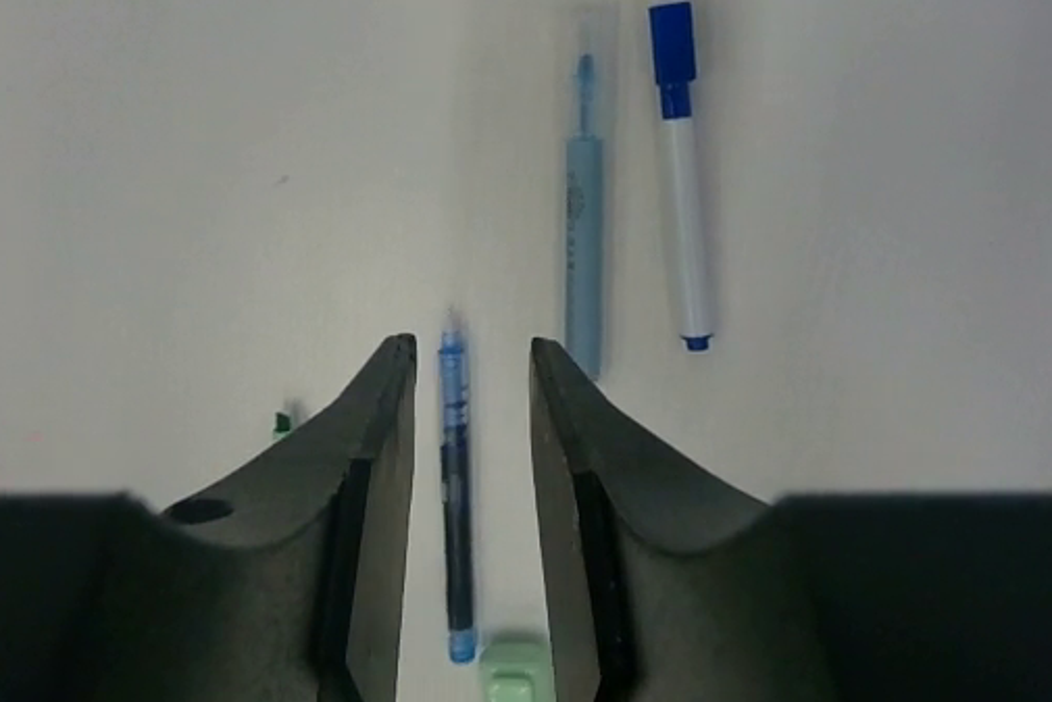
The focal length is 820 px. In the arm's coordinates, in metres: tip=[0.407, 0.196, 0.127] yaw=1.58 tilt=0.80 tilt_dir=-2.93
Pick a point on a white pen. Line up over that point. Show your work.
White pen: pixel (680, 157)
Going straight down, the gripper lands at: (547, 279)
Offset right in the image: about 0.041 m
Offset up in the image: about 0.039 m
Image right, in the arm's axes = (cos(yaw), sin(yaw)) = (cos(1.58), sin(1.58)) = (-0.009, 1.000)
Image up, in the arm's axes = (-sin(yaw), cos(yaw)) = (-1.000, -0.009)
Move = offset right * image right + offset up * image up = 0.041 * (-0.009, 1.000) + 0.039 * (-1.000, -0.009) = (-0.039, 0.041) m
Goal = tip + move = (0.407, 0.196) + (-0.039, 0.041) = (0.368, 0.237) m
Distance to move = sqrt((-0.039)^2 + 0.041^2) = 0.057 m
Lined up before the move (within 0.02 m)? 0.057 >= 0.02, so no
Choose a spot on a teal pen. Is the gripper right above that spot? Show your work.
Teal pen: pixel (584, 211)
Going straight down, the gripper lands at: (547, 279)
Offset right in the image: about 0.012 m
Offset up in the image: about 0.022 m
Image right, in the arm's axes = (cos(yaw), sin(yaw)) = (cos(1.58), sin(1.58)) = (-0.009, 1.000)
Image up, in the arm's axes = (-sin(yaw), cos(yaw)) = (-1.000, -0.009)
Move = offset right * image right + offset up * image up = 0.012 * (-0.009, 1.000) + 0.022 * (-1.000, -0.009) = (-0.022, 0.012) m
Goal = tip + move = (0.407, 0.196) + (-0.022, 0.012) = (0.385, 0.208) m
Distance to move = sqrt((-0.022)^2 + 0.012^2) = 0.025 m
Lined up (within 0.02 m)? 0.025 >= 0.02, so no
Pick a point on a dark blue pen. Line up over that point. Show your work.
Dark blue pen: pixel (455, 492)
Going straight down, the gripper lands at: (547, 279)
Offset right in the image: about -0.030 m
Offset up in the image: about -0.072 m
Image right, in the arm's axes = (cos(yaw), sin(yaw)) = (cos(1.58), sin(1.58)) = (-0.009, 1.000)
Image up, in the arm's axes = (-sin(yaw), cos(yaw)) = (-1.000, -0.009)
Move = offset right * image right + offset up * image up = -0.030 * (-0.009, 1.000) + (-0.072) * (-1.000, -0.009) = (0.072, -0.029) m
Goal = tip + move = (0.407, 0.196) + (0.072, -0.029) = (0.479, 0.167) m
Distance to move = sqrt(0.072^2 + (-0.029)^2) = 0.078 m
Lined up before the move (within 0.02 m)? 0.078 >= 0.02, so no
